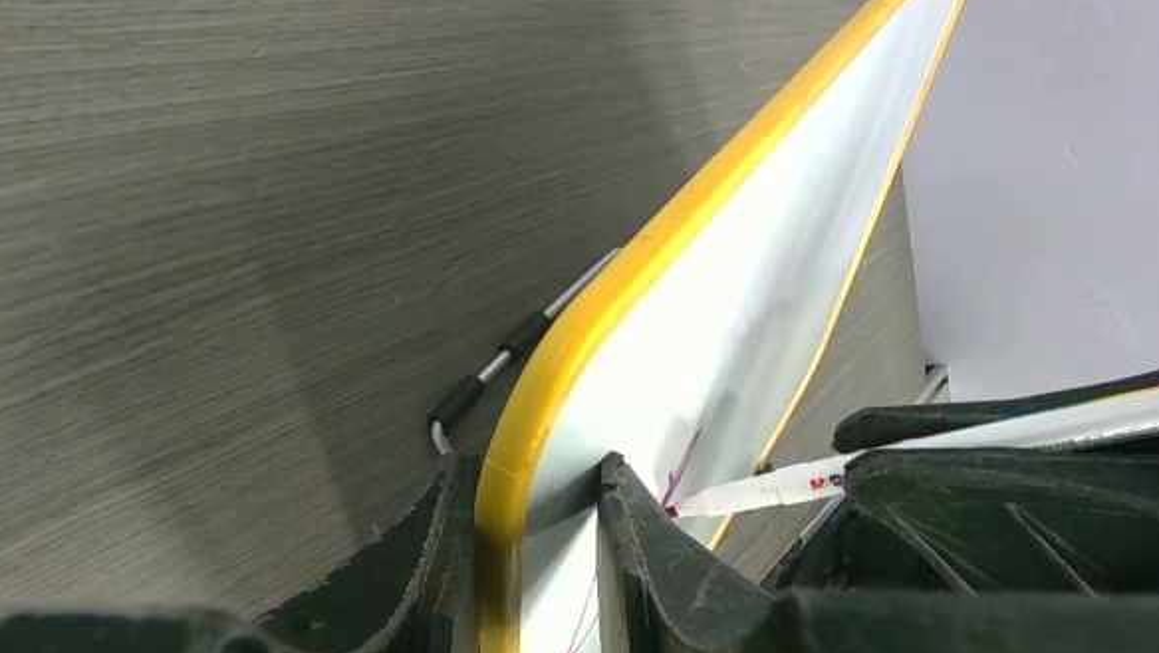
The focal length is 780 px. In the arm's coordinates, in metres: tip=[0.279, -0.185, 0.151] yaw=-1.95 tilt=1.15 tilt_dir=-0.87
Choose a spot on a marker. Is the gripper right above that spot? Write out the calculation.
Marker: at (1124, 415)
Where the gripper would land: (220, 456)
Offset right in the picture ≈ 0.110 m
Offset up in the picture ≈ 0.011 m
Picture right, in the arm's axes = (cos(yaw), sin(yaw)) = (cos(-1.95), sin(-1.95)) = (-0.370, -0.929)
Picture up, in the arm's axes = (-sin(yaw), cos(yaw)) = (0.929, -0.370)
Move = offset right × picture right + offset up × picture up = 0.110 × (-0.370, -0.929) + 0.011 × (0.929, -0.370) = (-0.030, -0.106) m
New position = tip + move = (0.279, -0.185) + (-0.030, -0.106) = (0.249, -0.291) m
Length of the move = √((-0.030)² + (-0.106)²) = 0.110 m
Lined up (within 0.02 m)? 0.110 ≥ 0.02, so no
